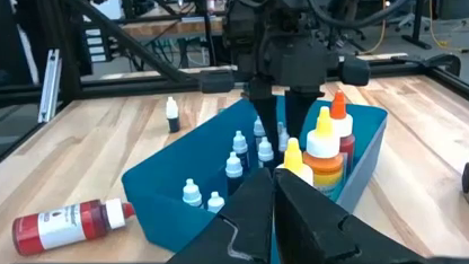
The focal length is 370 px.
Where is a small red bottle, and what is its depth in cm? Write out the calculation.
Pixel: (68, 225)
Endpoints: (68, 205), (77, 241)
Apparent size = √((77 − 68)² + (241 − 205)²) = 37 px
True size ≈ 3.4 cm
Distance = focal length × true size / apparent size = 370 × 3.4 / 37 = 34.0 cm
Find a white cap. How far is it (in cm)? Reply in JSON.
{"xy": [191, 191], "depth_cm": 34.5}
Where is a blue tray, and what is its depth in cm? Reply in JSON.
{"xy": [191, 159], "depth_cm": 40.3}
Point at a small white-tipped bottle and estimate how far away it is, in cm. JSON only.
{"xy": [170, 110], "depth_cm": 56.6}
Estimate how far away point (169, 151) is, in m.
0.375
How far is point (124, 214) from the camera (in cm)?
35.8
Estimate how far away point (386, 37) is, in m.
3.884
